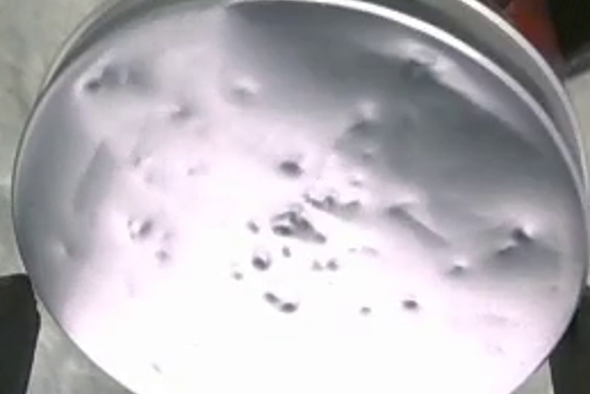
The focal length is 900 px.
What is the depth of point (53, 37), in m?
0.227
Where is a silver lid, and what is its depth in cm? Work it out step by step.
Position in the image: (301, 183)
Edge pixels: (14, 197), (584, 197)
Size in the image = 584 - 14 = 570 px
Actual size: about 7.9 cm
Depth = focal length * actual size / size in the image = 900 * 7.9 / 570 = 12.5 cm
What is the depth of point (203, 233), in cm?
12.5
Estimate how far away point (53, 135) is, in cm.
11.9
